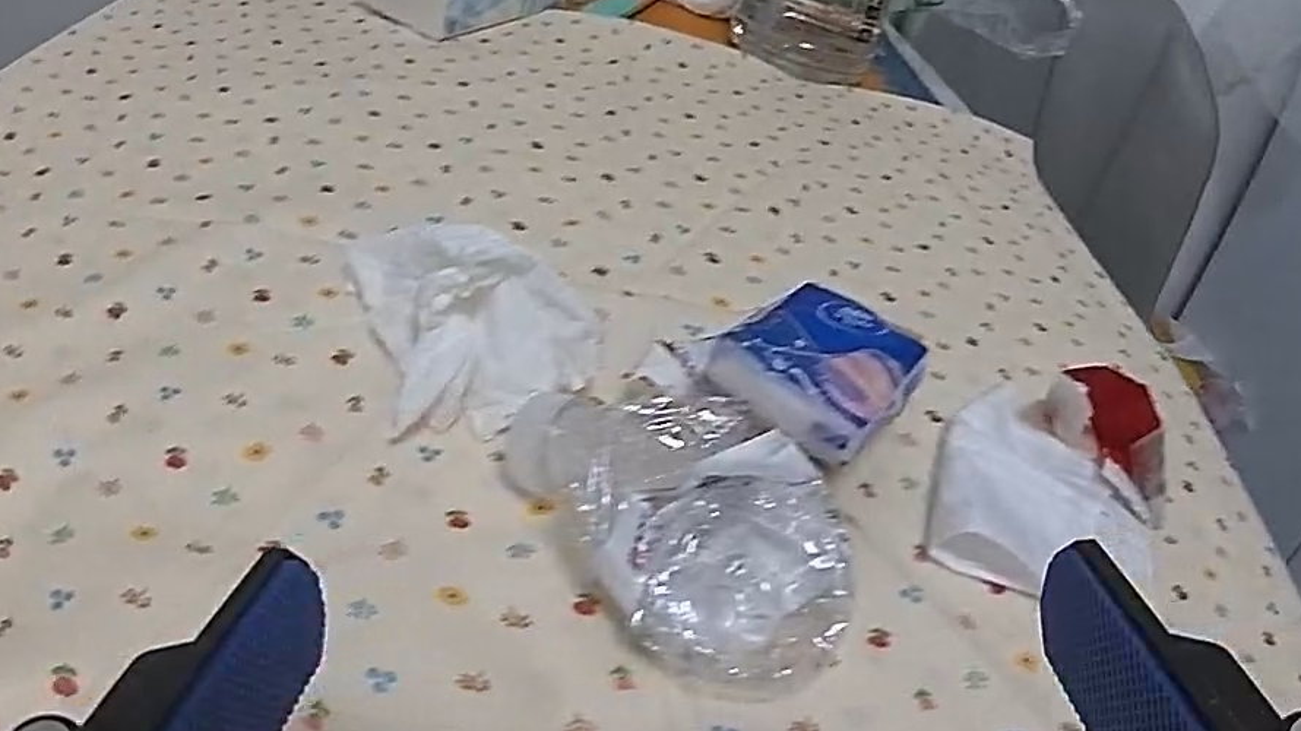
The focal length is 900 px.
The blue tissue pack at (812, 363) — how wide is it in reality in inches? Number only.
2.3
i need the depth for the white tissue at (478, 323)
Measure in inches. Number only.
11.4
